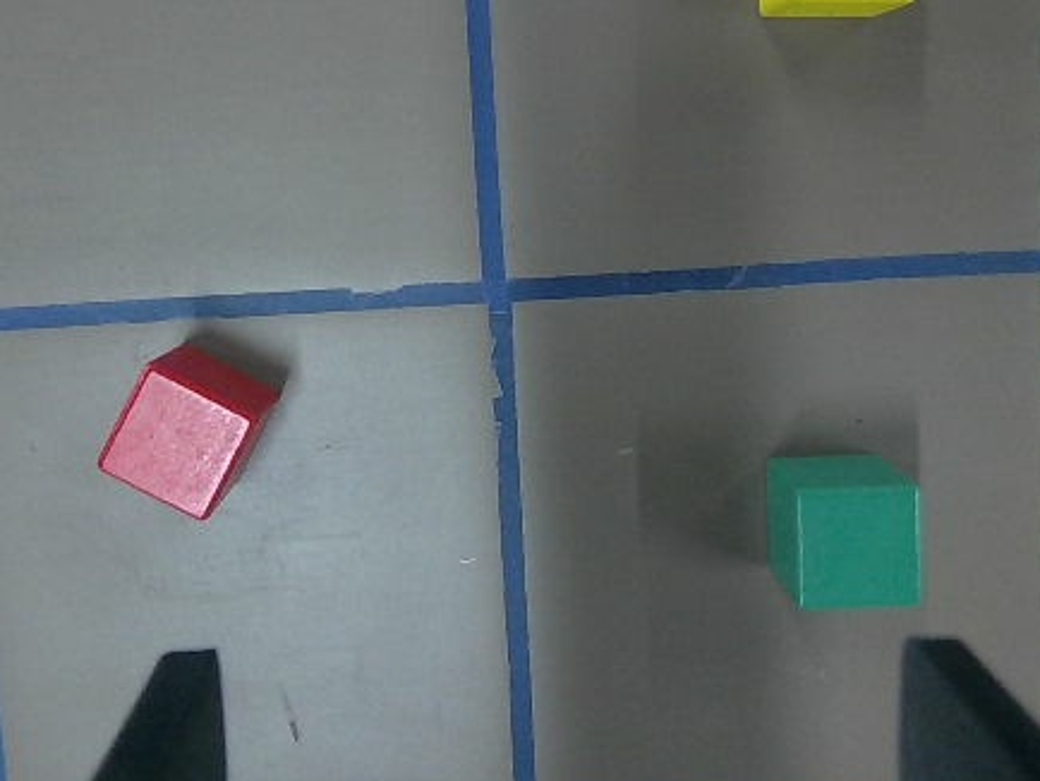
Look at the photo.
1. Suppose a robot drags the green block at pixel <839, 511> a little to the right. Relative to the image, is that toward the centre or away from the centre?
away from the centre
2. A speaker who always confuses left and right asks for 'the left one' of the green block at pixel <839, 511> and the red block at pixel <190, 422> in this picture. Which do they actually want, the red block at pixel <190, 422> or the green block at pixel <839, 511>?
the green block
